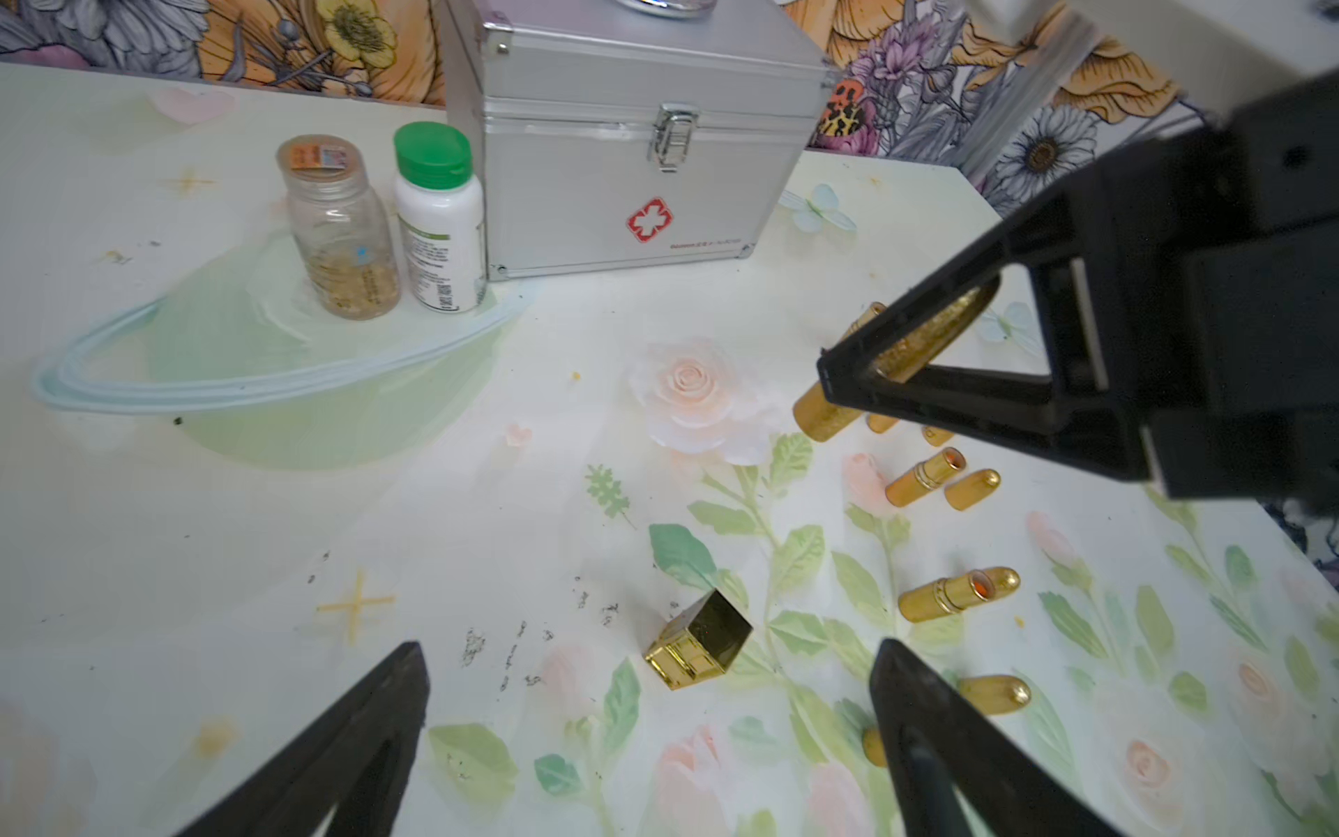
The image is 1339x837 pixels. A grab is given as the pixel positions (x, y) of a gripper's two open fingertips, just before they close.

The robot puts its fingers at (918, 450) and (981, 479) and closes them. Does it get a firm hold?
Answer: No

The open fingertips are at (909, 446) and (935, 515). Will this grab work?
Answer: Yes

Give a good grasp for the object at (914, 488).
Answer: [[904, 455], [943, 505]]

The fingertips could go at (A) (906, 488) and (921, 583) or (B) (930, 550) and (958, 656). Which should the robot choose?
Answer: B

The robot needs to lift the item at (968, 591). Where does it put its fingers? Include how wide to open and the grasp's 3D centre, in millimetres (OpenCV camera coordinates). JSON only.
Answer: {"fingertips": [[924, 564], [960, 635]], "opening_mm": 40, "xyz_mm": [176, 112, 289]}

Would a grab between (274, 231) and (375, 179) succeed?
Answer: Yes

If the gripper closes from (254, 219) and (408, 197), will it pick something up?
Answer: No

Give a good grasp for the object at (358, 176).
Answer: [[282, 247], [381, 174]]

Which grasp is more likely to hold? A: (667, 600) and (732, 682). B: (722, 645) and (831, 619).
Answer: A

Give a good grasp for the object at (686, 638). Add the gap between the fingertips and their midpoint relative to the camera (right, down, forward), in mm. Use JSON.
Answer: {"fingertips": [[661, 604], [734, 682]], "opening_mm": 46, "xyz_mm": [20, 106, 223]}

